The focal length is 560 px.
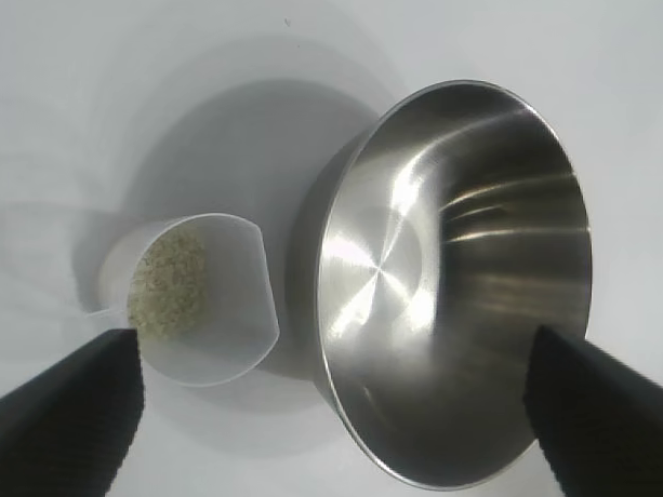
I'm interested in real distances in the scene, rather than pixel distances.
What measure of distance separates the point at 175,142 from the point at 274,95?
0.072 metres

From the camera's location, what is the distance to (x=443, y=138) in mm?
366

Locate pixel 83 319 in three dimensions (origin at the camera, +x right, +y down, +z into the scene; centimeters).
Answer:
(-12.7, 3.6, 29.2)

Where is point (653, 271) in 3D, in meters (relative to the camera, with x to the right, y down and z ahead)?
(0.350, 0.025, 0.606)

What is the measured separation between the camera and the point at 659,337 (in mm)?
617

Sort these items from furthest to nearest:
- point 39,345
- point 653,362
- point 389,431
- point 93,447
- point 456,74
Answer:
point 653,362 → point 456,74 → point 389,431 → point 39,345 → point 93,447

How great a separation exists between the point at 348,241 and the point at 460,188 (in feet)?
0.289

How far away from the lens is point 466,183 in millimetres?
389

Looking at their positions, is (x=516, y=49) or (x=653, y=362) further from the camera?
(x=653, y=362)

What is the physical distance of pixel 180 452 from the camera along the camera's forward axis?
324 mm

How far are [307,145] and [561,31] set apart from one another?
0.294 metres

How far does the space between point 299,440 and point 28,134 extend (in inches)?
9.46

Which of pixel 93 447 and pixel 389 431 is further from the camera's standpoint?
pixel 389 431

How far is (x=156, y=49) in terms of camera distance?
0.308 meters

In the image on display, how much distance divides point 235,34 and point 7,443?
30.1cm

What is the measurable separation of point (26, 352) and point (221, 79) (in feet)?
0.591

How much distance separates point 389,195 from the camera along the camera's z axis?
0.392 metres

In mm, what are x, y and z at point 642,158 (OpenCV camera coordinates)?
(331, -96, 590)

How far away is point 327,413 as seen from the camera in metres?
0.383

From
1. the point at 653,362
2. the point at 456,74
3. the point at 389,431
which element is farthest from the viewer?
the point at 653,362

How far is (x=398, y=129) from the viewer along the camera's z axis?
35.3cm

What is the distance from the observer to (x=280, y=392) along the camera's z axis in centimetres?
36.1

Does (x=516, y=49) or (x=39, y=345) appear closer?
(x=39, y=345)
